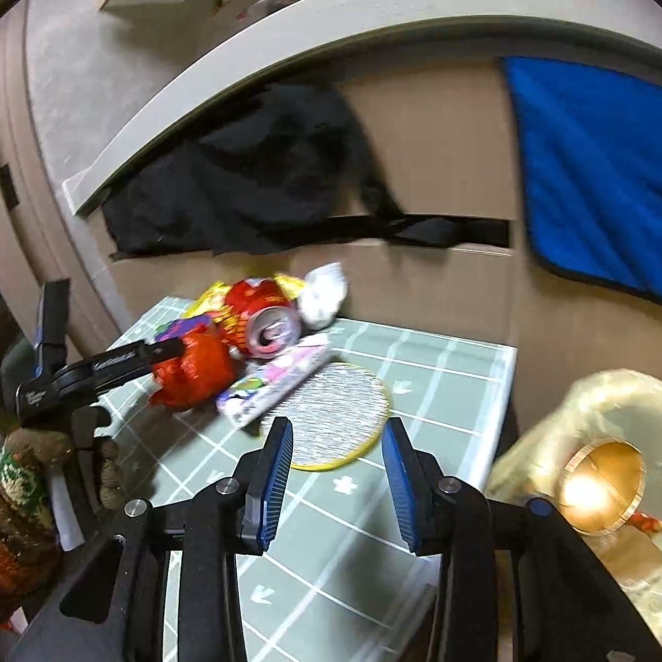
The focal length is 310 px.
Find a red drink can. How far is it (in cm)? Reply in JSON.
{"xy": [259, 320], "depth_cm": 27.8}
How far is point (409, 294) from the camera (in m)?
0.298
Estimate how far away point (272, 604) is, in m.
0.145
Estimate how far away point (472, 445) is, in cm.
20.5
